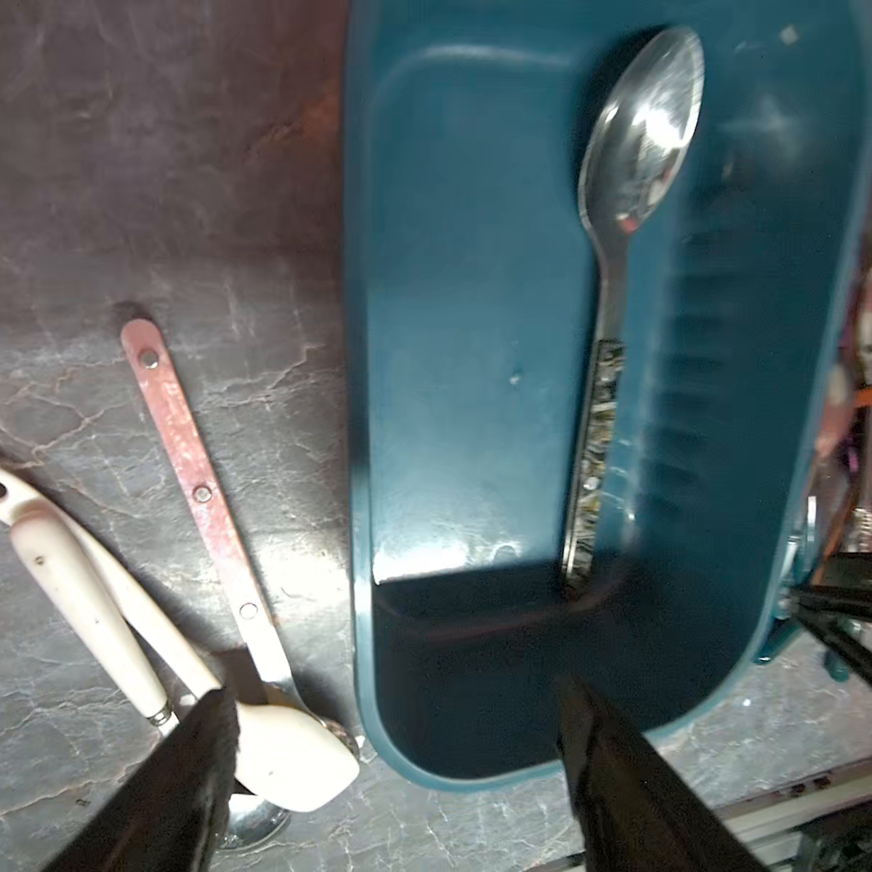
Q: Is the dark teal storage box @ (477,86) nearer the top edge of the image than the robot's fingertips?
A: yes
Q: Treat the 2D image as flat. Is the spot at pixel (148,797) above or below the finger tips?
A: below
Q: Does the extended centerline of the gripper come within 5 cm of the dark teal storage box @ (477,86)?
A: no
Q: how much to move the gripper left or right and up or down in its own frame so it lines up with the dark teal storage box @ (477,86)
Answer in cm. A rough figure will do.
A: 3 cm to the right / 11 cm up
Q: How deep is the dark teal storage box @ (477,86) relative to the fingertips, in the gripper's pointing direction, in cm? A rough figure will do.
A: approximately 14 cm
